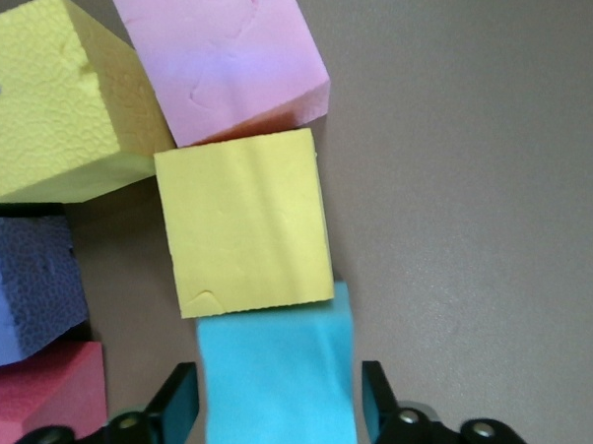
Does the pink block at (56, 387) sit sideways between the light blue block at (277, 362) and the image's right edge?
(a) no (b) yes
(a)
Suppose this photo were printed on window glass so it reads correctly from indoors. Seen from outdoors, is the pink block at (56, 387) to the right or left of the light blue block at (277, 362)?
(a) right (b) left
(a)
